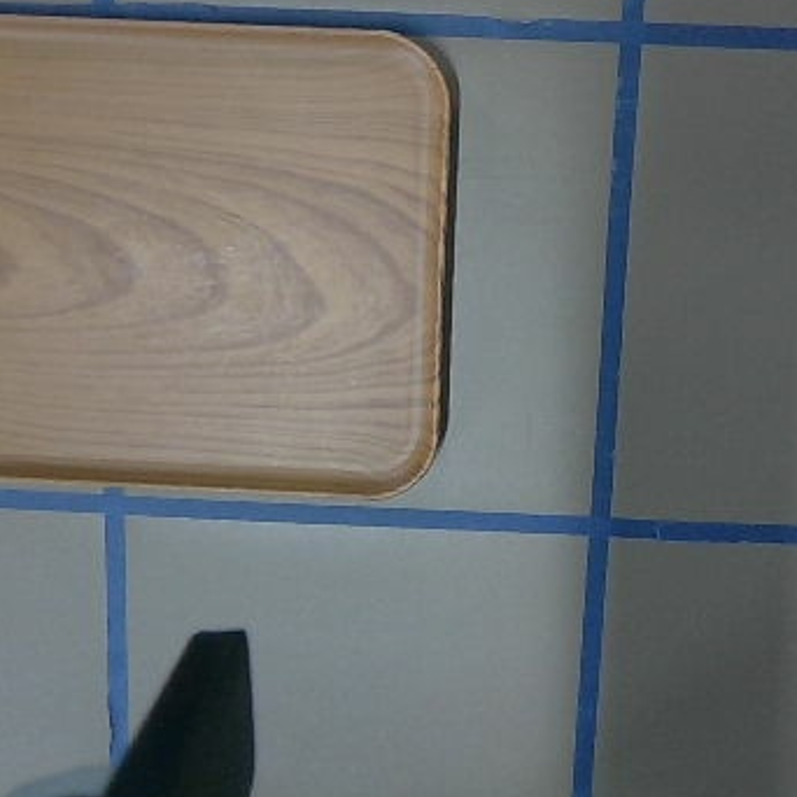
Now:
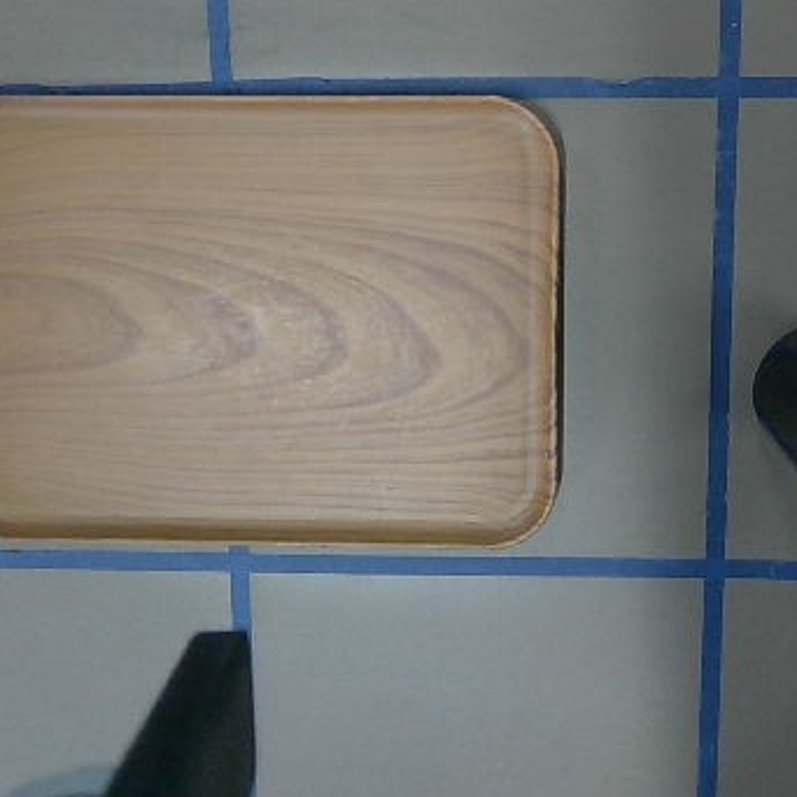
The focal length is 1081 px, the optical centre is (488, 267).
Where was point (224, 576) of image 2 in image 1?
[98, 518]
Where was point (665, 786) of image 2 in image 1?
[543, 744]
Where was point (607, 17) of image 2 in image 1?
out of view
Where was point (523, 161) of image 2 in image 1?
[415, 101]
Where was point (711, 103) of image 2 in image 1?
[614, 48]
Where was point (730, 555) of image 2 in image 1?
[616, 514]
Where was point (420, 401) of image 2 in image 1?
[303, 346]
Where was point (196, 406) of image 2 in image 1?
[71, 343]
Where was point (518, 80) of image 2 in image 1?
[414, 16]
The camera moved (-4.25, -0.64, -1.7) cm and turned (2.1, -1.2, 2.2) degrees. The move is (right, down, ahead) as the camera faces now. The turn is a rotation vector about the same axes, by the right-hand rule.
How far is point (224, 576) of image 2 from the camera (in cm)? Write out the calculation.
Same point in image 1: (98, 518)
Lens distortion: small
Corrected for the turn = (98, 518) rotated by (-2.1, 1.2, -2.2) degrees = (131, 573)
Parallax in x = 131 - 224 = -93 px
Pixels from centre = 131 - 488 = -357 px
Depth = (focal length · move right - pixels from centre · move ahead) / parallax = (1081 · (-4.25) - (-357) · (-1.7)) / (-93) = (-4594.25 - 606.9) / (-93) = -5201.15 / (-93) = 55.9 cm
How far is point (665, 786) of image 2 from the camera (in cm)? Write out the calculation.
Same point in image 1: (543, 744)
Lens distortion: small
Corrected for the turn = (543, 744) rotated by (-2.1, 1.2, -2.2) degrees = (586, 790)
Parallax in x = 586 - 665 = -79 px
Pixels from centre = 586 - 488 = 98 px
Depth = (focal length · move right - pixels from centre · move ahead) / parallax = (1081 · (-4.25) - 98 · (-1.7)) / (-79) = (-4594.25 - (-166.6)) / (-79) = -4427.65 / (-79) = 56.0 cm
